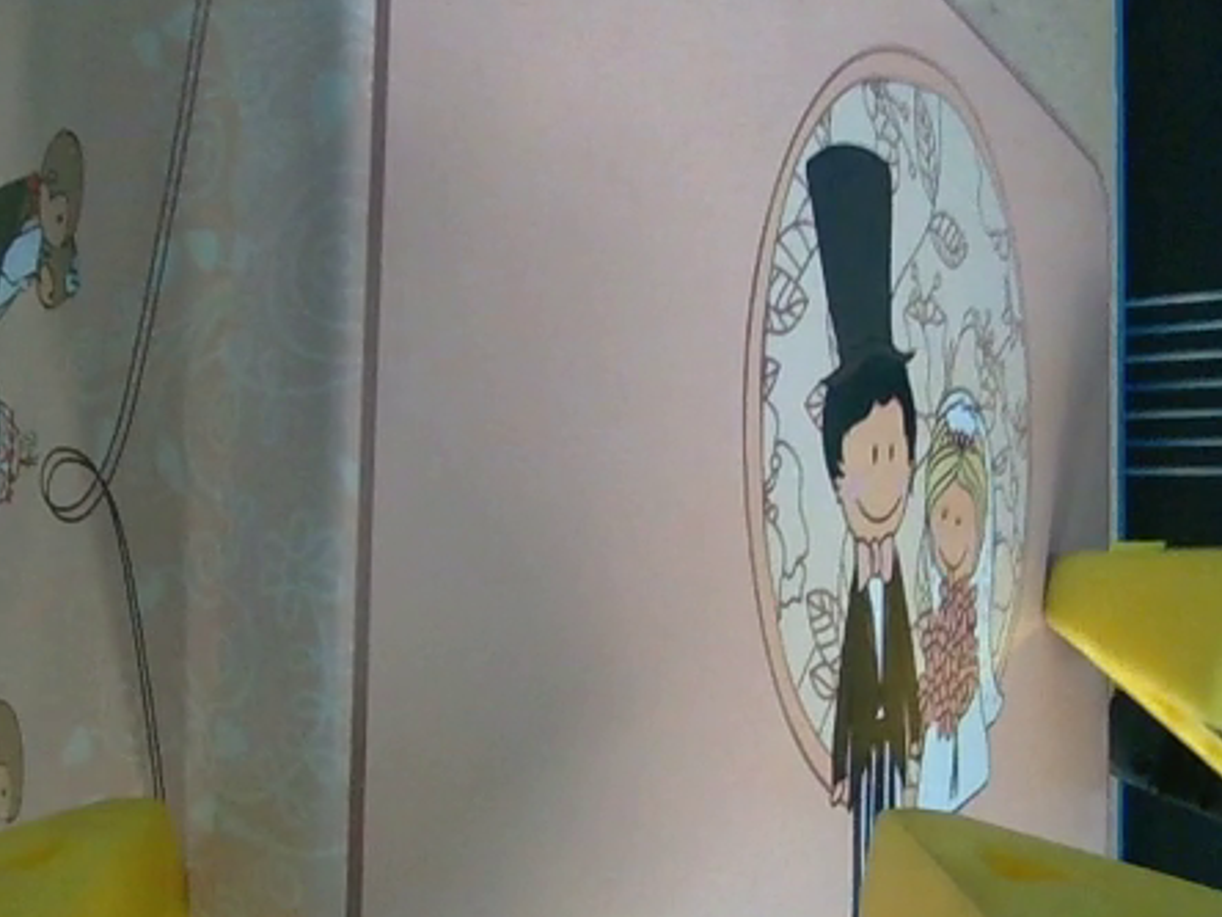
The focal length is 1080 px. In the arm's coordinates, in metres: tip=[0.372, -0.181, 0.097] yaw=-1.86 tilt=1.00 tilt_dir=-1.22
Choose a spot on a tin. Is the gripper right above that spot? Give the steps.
Tin: pixel (562, 359)
Going straight down, the gripper lands at: (512, 858)
Gap right in the picture ≈ 0.005 m
Gap up in the picture ≈ 0.044 m
Picture right, in the arm's axes = (cos(yaw), sin(yaw)) = (cos(-1.86), sin(-1.86)) = (-0.285, -0.958)
Picture up, in the arm's axes = (-sin(yaw), cos(yaw)) = (0.958, -0.285)
Move = gap right · picture right + gap up · picture up = 0.005 · (-0.285, -0.958) + 0.044 · (0.958, -0.285) = (0.041, -0.017) m
New position = tip + move = (0.372, -0.181) + (0.041, -0.017) = (0.413, -0.198) m
Length of the move = √(0.041² + (-0.017)²) = 0.044 m
Lined up (within 0.02 m)? 0.044 ≥ 0.02, so no
